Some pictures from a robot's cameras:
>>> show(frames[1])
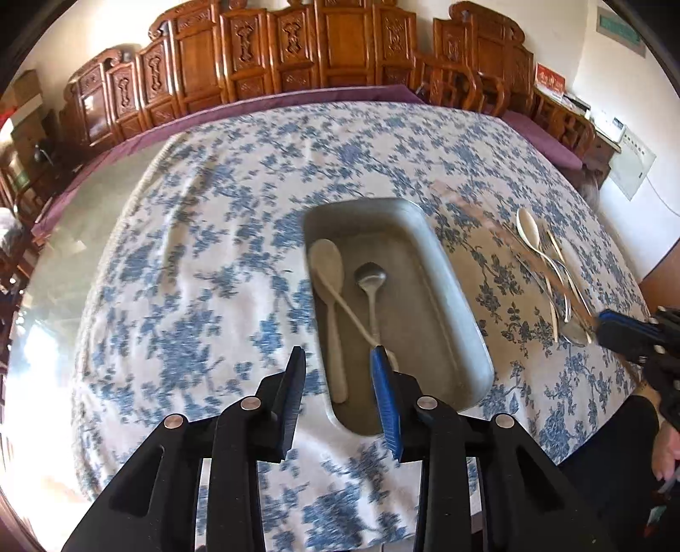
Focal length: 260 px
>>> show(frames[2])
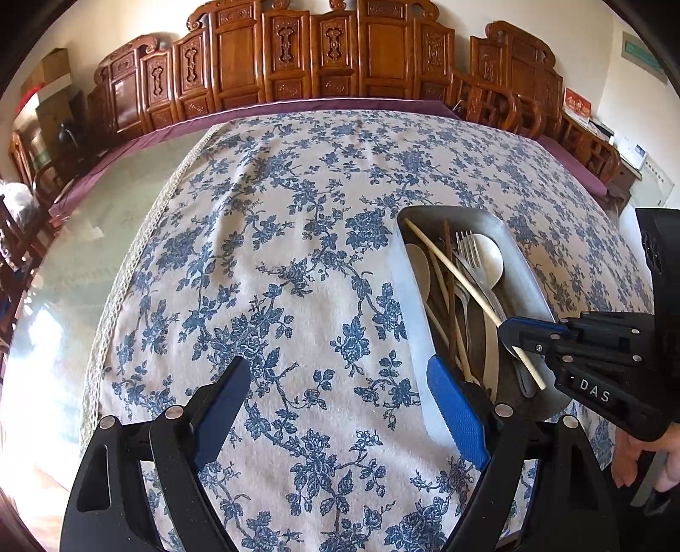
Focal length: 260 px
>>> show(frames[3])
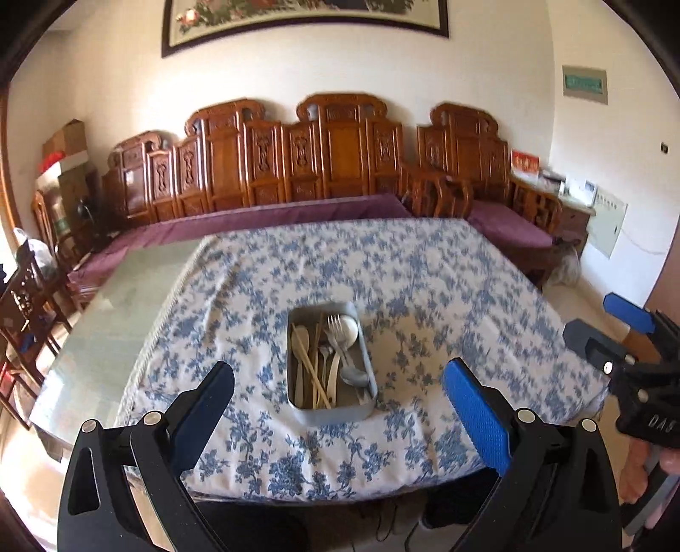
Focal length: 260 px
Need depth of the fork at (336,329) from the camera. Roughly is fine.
469 millimetres
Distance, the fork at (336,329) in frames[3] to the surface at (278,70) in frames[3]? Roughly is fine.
1531 millimetres
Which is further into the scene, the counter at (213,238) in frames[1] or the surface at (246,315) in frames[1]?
the counter at (213,238) in frames[1]
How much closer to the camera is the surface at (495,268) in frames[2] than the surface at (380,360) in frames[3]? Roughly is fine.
200 millimetres
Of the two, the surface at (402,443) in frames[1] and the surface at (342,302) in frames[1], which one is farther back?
the surface at (342,302) in frames[1]
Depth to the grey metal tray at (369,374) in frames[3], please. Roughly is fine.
374 millimetres
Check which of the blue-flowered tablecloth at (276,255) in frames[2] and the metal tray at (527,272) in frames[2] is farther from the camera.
the blue-flowered tablecloth
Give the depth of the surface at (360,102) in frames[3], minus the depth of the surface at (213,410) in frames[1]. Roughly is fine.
1034 millimetres
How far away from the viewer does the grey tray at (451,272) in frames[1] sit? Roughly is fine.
209 millimetres
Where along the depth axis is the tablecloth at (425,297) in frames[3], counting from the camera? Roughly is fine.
568 millimetres
